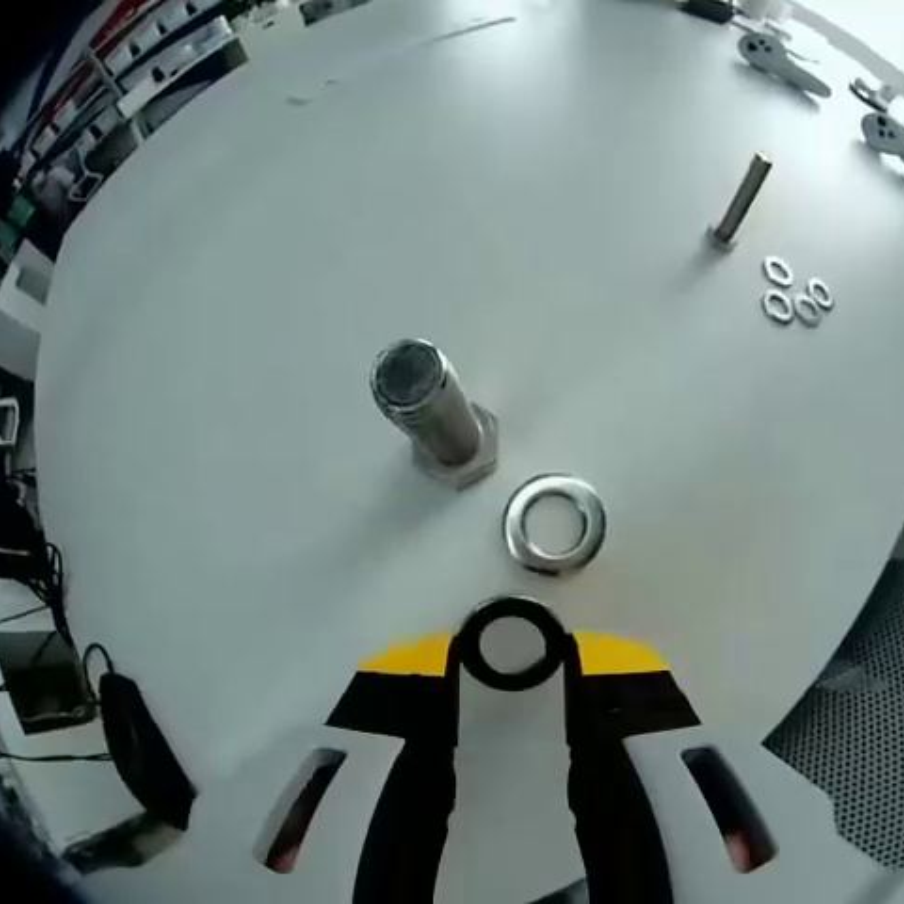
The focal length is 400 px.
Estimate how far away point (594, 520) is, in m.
0.141
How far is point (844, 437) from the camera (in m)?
0.140
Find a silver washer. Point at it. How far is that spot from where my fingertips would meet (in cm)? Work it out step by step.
Where the fingertips would meet: pixel (498, 614), depth: about 12.4 cm
Silver washer: pixel (577, 490), depth: about 14.4 cm
Forward = object depth - fingertip depth = 14.4 - 12.4 = 2.0 cm
Right of the fingertips: about 2.8 cm
Down from the fingertips: about -4.0 cm
Distance = sqrt(forward^2 + right^2 + down^2) = sqrt(2.0^2 + 2.8^2 + (-4.0)^2) = 5.3 cm
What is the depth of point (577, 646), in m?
0.093
